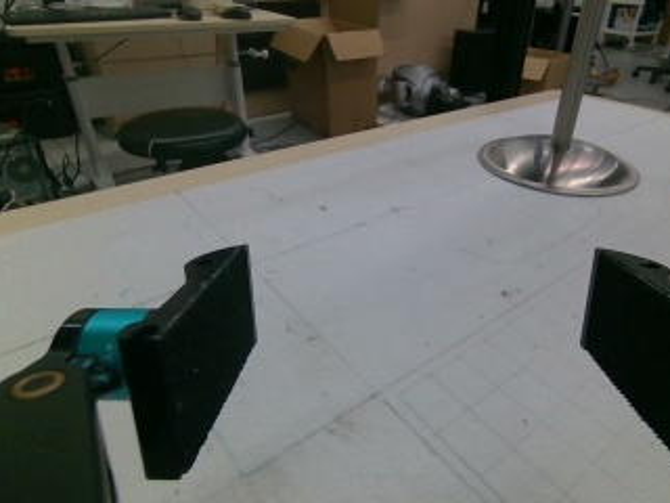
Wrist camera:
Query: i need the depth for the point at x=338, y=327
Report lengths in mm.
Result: It's 238 mm away.
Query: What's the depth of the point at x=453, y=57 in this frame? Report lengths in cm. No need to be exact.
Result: I'd estimate 317 cm.
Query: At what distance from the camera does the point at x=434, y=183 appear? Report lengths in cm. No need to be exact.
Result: About 39 cm from the camera.
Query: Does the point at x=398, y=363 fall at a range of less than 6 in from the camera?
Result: No
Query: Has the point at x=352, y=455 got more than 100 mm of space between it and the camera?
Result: Yes
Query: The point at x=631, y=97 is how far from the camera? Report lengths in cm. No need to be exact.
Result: 317 cm.
